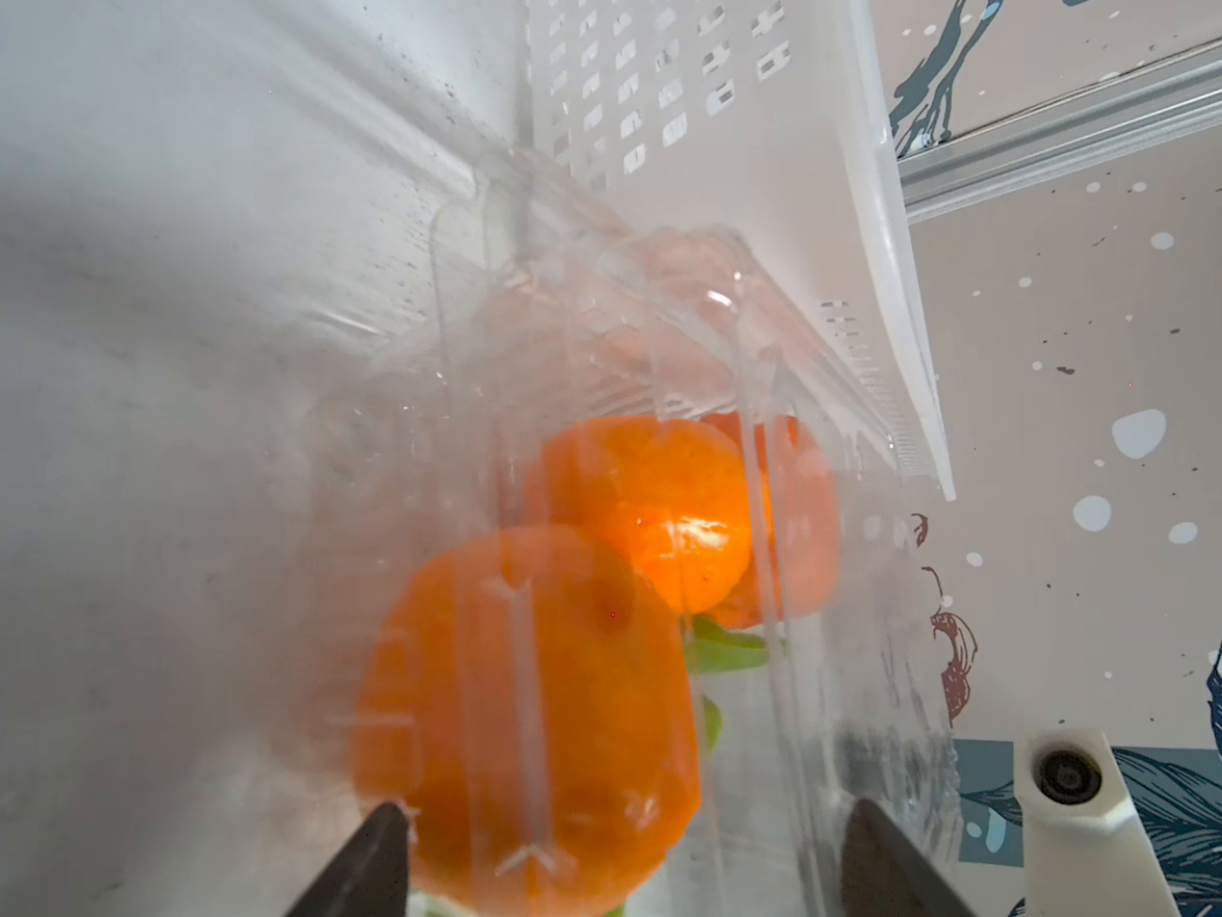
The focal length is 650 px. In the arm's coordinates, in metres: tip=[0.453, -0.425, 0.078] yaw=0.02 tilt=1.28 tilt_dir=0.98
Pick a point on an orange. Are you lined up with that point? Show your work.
Orange: at (557, 806)
Where the gripper would land if lowered straight down: (621, 829)
Gap right in the image ≈ -0.012 m
Gap up in the image ≈ 0.003 m
Image right, in the arm's axes = (cos(yaw), sin(yaw)) = (cos(0.02), sin(0.02)) = (1.000, 0.020)
Image up, in the arm's axes = (-sin(yaw), cos(yaw)) = (-0.020, 1.000)
Move = gap right × image right + gap up × image up = -0.012 × (1.000, 0.020) + 0.003 × (-0.020, 1.000) = (-0.012, 0.003) m
New position = tip + move = (0.453, -0.425) + (-0.012, 0.003) = (0.441, -0.422) m
Distance to move = √((-0.012)² + 0.003²) = 0.012 m
Lined up (within 0.02 m)? 0.012 < 0.02, so yes
